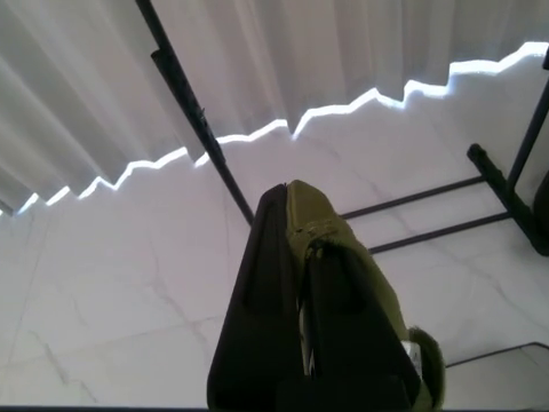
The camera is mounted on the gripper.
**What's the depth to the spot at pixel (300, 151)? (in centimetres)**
143.3 centimetres

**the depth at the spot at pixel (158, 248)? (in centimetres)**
132.4 centimetres

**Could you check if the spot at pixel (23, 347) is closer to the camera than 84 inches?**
yes

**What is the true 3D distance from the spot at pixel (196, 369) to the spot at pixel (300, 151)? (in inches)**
33.3 inches

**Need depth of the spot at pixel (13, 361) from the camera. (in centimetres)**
119.2 centimetres

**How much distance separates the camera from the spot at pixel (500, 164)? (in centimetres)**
119.3 centimetres

